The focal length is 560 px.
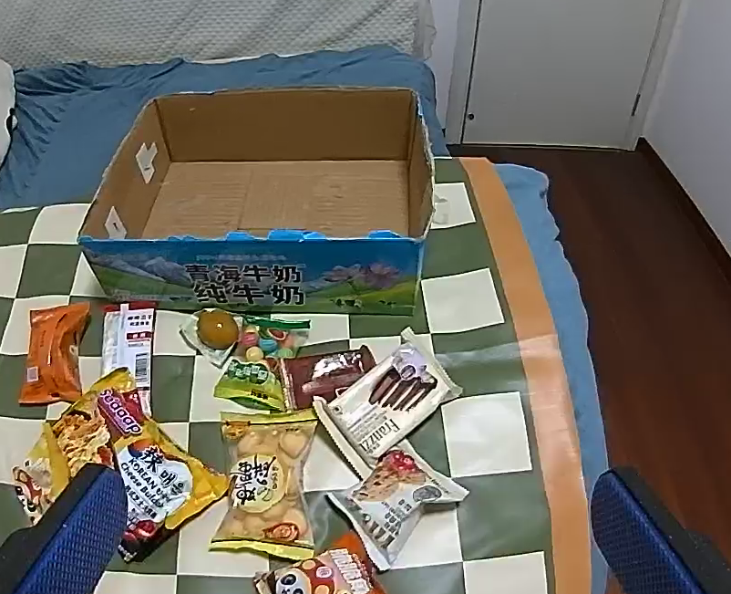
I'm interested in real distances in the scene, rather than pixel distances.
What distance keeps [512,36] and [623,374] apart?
1272 millimetres

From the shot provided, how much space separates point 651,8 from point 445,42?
867 millimetres

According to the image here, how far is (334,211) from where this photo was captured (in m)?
0.72

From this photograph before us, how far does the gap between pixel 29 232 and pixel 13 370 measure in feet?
0.76

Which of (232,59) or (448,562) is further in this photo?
(232,59)

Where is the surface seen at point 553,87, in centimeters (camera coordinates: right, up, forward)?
(76.1, 84.7, 208.0)

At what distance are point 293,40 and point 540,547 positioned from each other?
1.75 m

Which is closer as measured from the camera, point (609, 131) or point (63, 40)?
point (63, 40)

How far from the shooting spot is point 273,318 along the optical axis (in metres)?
0.61

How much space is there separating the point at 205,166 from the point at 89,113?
1.11 m

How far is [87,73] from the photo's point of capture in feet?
5.54

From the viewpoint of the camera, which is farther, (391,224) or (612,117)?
(612,117)

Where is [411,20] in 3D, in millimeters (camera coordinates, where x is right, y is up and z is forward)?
(163, 967, 1805)

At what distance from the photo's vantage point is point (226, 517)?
46.7 cm

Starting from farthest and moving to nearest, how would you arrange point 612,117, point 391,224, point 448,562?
point 612,117 → point 391,224 → point 448,562

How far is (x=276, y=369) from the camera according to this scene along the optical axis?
0.56 metres

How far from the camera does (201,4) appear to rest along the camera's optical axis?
162.6 cm

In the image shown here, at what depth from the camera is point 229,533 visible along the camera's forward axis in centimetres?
45.9

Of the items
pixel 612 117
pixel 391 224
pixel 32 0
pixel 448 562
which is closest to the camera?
pixel 448 562

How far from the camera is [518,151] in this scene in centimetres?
225.9

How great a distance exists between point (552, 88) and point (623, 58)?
0.34m

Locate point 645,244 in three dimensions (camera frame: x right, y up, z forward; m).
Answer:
(1.039, 0.198, 1.904)

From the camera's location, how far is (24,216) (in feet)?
2.34
